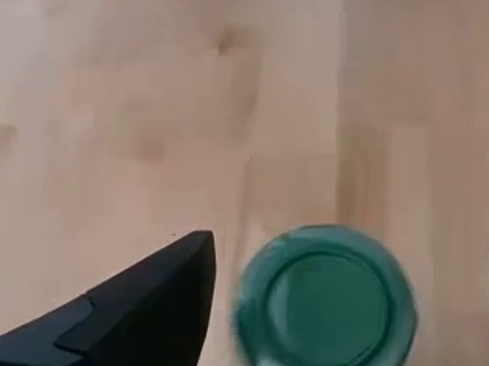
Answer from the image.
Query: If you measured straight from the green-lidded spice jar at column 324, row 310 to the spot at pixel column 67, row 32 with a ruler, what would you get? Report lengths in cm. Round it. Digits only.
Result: 29
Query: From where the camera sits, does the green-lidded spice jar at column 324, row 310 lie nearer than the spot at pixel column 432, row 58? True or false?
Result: True.
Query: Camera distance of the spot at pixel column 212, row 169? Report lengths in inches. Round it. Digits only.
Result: 11
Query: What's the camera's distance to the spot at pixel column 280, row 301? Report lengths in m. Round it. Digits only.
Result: 0.12
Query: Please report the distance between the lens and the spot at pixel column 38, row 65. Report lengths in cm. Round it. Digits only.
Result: 33
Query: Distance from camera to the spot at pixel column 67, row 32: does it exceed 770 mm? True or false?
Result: False.
